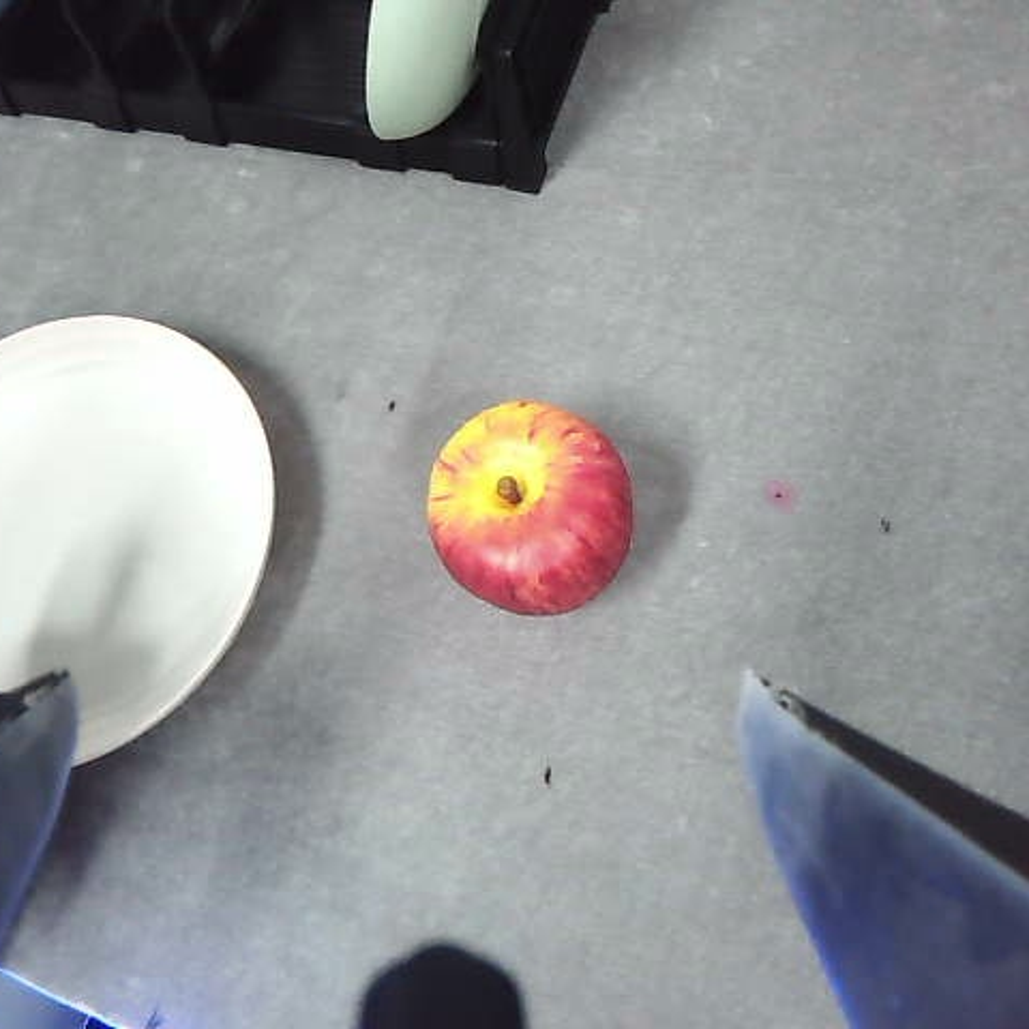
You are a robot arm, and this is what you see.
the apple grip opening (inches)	2.7
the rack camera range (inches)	18.6
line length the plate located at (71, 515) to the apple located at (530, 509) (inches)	8.8
